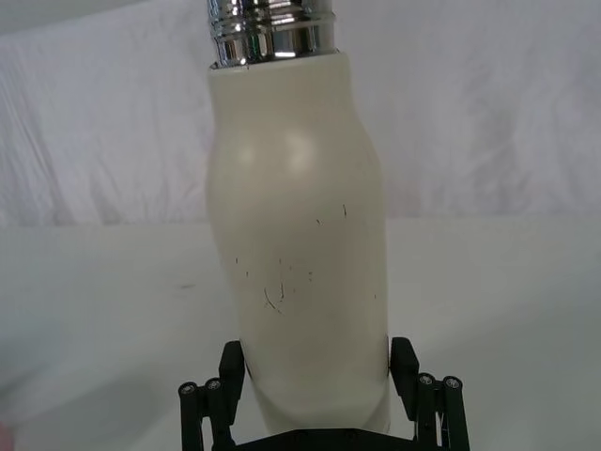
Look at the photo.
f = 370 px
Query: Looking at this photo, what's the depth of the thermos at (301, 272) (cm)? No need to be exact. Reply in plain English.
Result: 12 cm or so.
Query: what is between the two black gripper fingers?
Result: a cream bottle
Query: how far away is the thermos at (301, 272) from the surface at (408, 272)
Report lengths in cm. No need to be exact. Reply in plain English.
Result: I get 28 cm.
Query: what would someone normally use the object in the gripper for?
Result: it's normally used for carrying and storing drinks.
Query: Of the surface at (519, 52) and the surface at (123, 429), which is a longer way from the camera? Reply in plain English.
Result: The surface at (519, 52) is farther.
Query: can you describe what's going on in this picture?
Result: a cream-coloured bottle with a shiny metal top is held between the black fingers of a gripper. the bottle has several small dark scratches on its side. behind it are a plain pale surface and a whitish, wrinkled backdrop.
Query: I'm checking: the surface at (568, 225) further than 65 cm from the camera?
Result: No.
